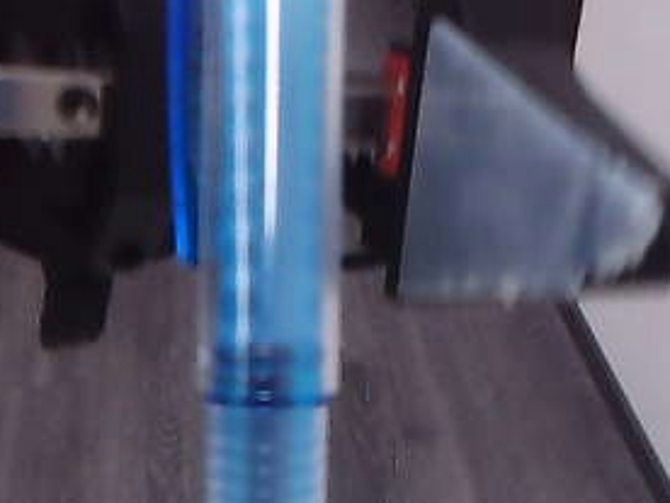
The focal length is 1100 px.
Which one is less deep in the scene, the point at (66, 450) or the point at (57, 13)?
Of the point at (66, 450) and the point at (57, 13), nearest the camera position is the point at (57, 13).
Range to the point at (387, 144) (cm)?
From the lens, the point at (387, 144) is about 20.0 centimeters away.
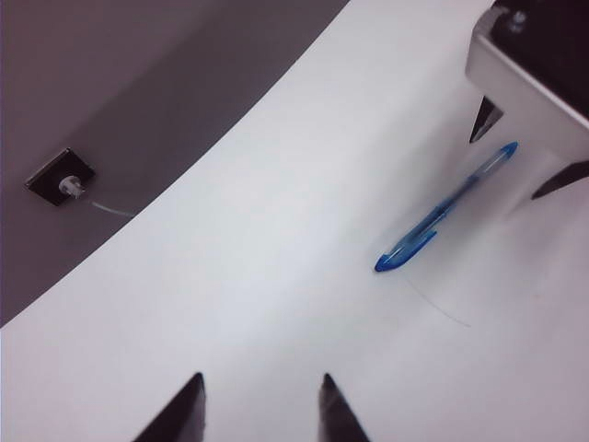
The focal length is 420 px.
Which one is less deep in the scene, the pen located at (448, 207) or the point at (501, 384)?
Of the pen located at (448, 207) and the point at (501, 384), nearest the camera position is the point at (501, 384).
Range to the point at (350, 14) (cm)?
From the lens, the point at (350, 14) is about 38.9 centimeters away.
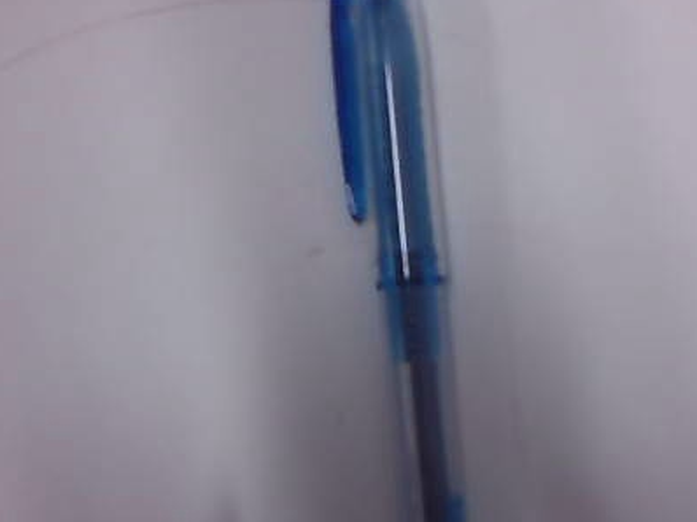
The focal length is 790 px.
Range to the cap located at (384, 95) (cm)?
From the lens, the cap located at (384, 95) is about 13.9 centimeters away.
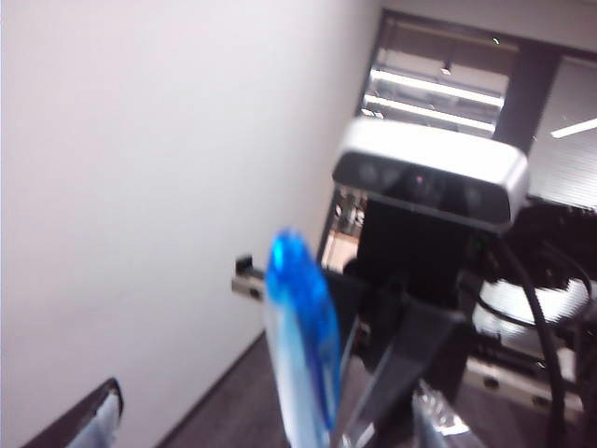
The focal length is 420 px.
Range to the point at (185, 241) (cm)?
From the lens, the point at (185, 241) is about 73.3 centimeters away.
